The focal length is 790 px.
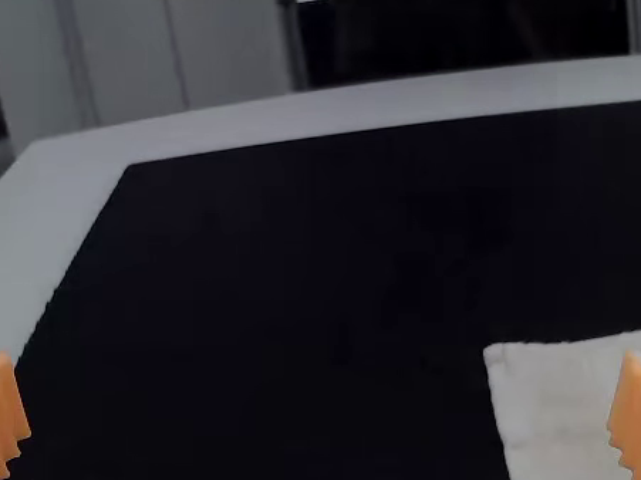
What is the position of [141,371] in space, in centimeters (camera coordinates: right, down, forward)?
(-11.9, 8.7, 50.3)

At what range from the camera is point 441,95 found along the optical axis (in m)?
0.977

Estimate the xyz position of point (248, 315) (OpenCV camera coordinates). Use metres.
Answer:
(-0.051, 0.053, 0.549)

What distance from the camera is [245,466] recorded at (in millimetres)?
406

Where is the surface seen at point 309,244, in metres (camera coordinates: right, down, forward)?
(-0.009, 0.004, 0.638)

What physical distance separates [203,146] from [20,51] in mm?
2595

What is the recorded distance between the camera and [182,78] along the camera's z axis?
349.4 cm

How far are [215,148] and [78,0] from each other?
2.790 m

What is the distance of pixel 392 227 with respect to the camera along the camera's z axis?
0.644 meters

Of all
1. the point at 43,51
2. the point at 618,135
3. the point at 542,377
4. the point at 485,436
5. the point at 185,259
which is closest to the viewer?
the point at 485,436

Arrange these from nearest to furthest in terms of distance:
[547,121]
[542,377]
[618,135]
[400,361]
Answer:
[542,377] → [400,361] → [618,135] → [547,121]

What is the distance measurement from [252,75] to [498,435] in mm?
3227

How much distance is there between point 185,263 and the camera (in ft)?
2.097

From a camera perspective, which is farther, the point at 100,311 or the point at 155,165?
the point at 155,165

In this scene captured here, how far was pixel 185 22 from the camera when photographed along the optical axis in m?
3.371

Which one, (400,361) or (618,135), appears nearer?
(400,361)

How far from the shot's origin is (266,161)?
834mm

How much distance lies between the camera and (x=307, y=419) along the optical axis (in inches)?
17.16

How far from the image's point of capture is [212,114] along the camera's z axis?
1049 mm

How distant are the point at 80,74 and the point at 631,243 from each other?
330.3cm

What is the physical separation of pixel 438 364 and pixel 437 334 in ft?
0.108

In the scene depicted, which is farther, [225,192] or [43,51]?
[43,51]

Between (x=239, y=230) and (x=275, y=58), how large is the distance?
287.9cm
